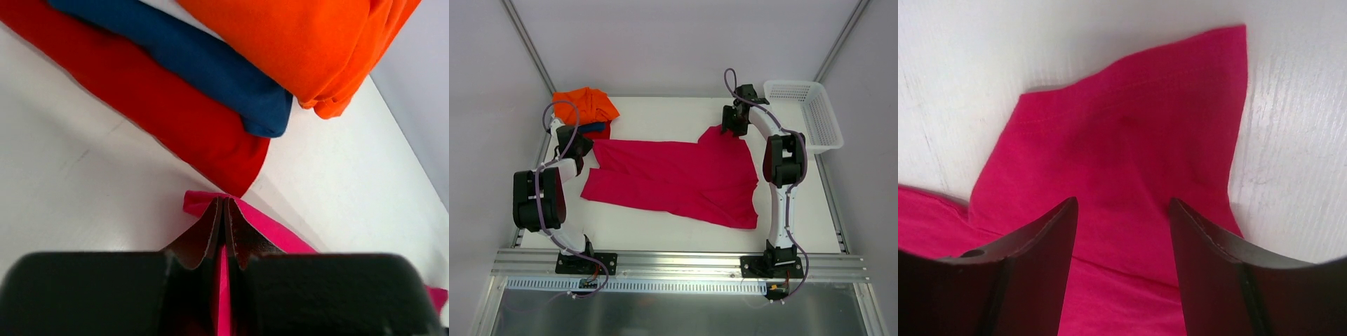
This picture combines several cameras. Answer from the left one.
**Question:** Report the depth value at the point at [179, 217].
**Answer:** around 21 centimetres

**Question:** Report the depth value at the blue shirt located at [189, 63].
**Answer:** around 15 centimetres

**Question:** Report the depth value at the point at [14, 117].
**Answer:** around 15 centimetres

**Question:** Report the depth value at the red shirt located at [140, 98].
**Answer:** around 16 centimetres

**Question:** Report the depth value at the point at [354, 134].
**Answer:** around 36 centimetres

